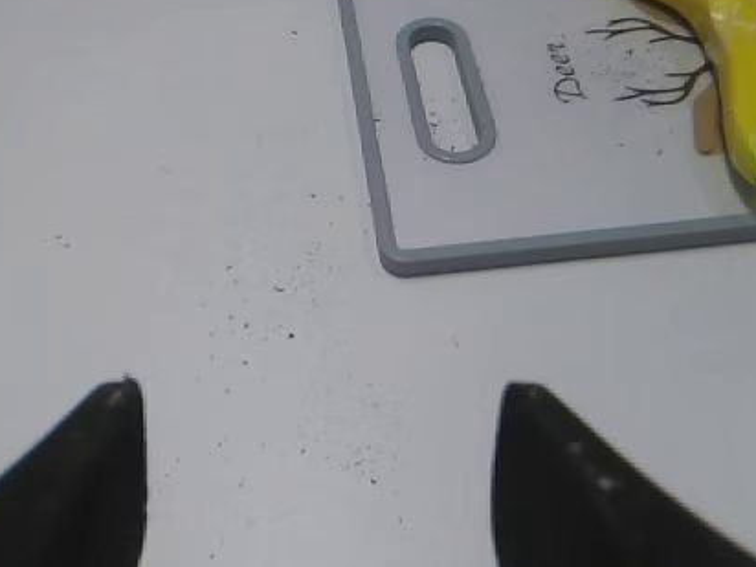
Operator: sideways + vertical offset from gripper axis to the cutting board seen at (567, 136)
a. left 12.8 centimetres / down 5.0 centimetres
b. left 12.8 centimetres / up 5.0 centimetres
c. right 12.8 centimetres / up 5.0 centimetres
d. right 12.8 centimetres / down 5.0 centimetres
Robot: d.
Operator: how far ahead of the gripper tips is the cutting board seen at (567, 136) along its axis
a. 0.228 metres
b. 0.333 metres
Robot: b.
